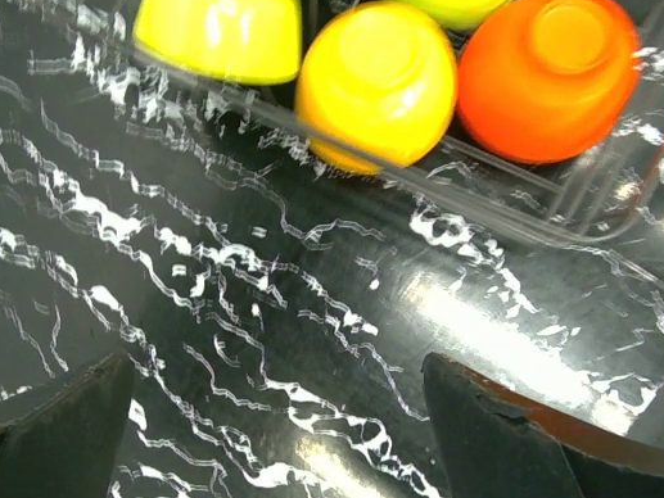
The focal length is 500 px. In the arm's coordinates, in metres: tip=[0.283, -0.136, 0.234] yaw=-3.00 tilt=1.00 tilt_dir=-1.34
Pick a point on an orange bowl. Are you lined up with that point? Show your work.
Orange bowl: pixel (547, 69)
Where the gripper would land if lowered straight down: (326, 361)
Error right in the picture ≈ 0.135 m
Error up in the picture ≈ 0.171 m
Picture right, in the arm's axes = (cos(yaw), sin(yaw)) = (cos(-3.00), sin(-3.00)) = (-0.990, -0.141)
Picture up, in the arm's axes = (-sin(yaw), cos(yaw)) = (0.141, -0.990)
Move = error right · picture right + error up · picture up = 0.135 · (-0.990, -0.141) + 0.171 · (0.141, -0.990) = (-0.110, -0.188) m
Goal = tip + move = (0.283, -0.136) + (-0.110, -0.188) = (0.173, -0.324) m
Length of the move = √((-0.110)² + (-0.188)²) = 0.218 m
Lined up (within 0.02 m)? 0.218 ≥ 0.02, so no
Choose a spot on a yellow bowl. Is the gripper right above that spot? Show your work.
Yellow bowl: pixel (222, 31)
Where the gripper would land if lowered straight down: (326, 361)
Error right in the picture ≈ -0.054 m
Error up in the picture ≈ 0.191 m
Picture right, in the arm's axes = (cos(yaw), sin(yaw)) = (cos(-3.00), sin(-3.00)) = (-0.990, -0.141)
Picture up, in the arm's axes = (-sin(yaw), cos(yaw)) = (0.141, -0.990)
Move = error right · picture right + error up · picture up = -0.054 · (-0.990, -0.141) + 0.191 · (0.141, -0.990) = (0.080, -0.181) m
Goal = tip + move = (0.283, -0.136) + (0.080, -0.181) = (0.363, -0.317) m
Length of the move = √(0.080² + (-0.181)²) = 0.198 m
Lined up (within 0.02 m)? 0.198 ≥ 0.02, so no
